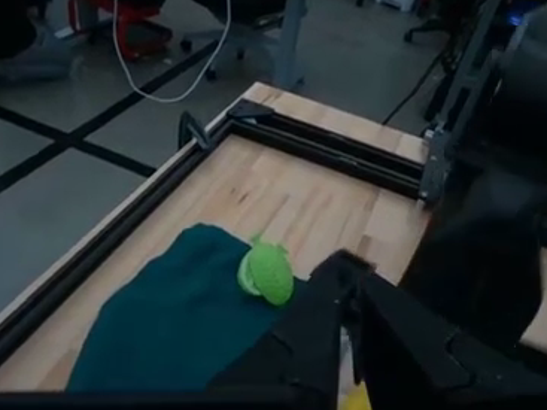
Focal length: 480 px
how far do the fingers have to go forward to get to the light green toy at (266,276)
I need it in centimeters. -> 35.9 cm
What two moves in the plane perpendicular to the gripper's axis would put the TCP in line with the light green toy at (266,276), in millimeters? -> Left by 52 mm / down by 179 mm
